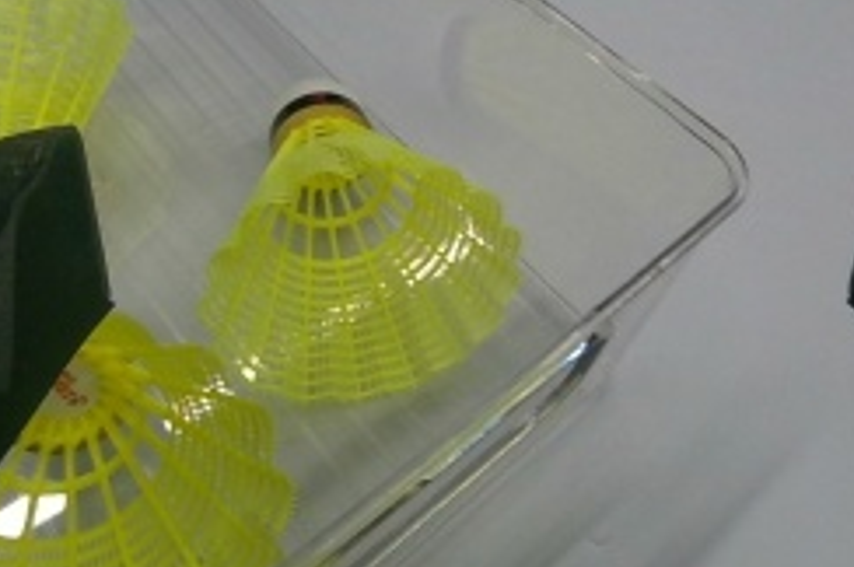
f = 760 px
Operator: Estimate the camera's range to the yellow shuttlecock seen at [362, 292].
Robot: Roughly 18.7 cm.
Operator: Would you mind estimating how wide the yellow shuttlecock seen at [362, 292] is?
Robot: 6.9 cm, roughly.
